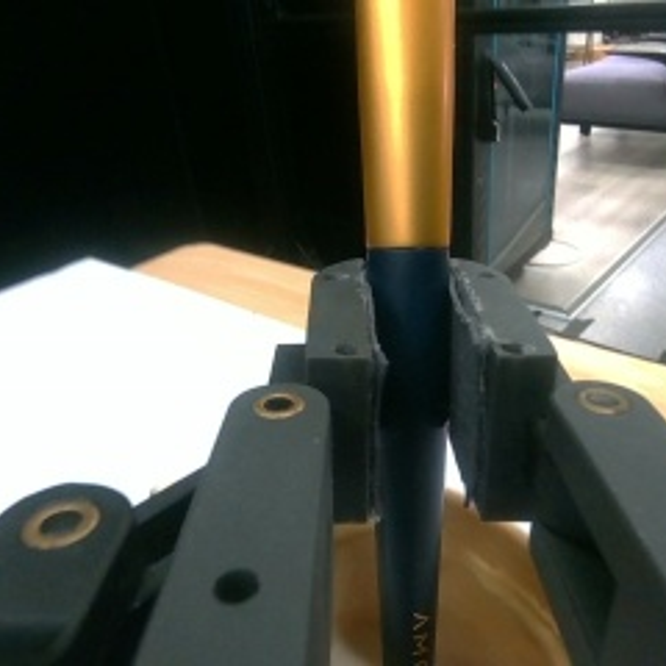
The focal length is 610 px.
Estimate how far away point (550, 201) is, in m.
2.033
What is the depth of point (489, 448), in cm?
8.0
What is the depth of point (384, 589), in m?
0.124
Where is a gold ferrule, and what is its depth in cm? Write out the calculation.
Pixel: (395, 173)
Edge pixels: (362, 124), (450, 124)
Size in the image = 450 - 362 = 88 px
Actual size: about 1.2 cm
Distance from the camera = focal length * actual size / size in the image = 610 * 1.2 / 88 = 8.3 cm
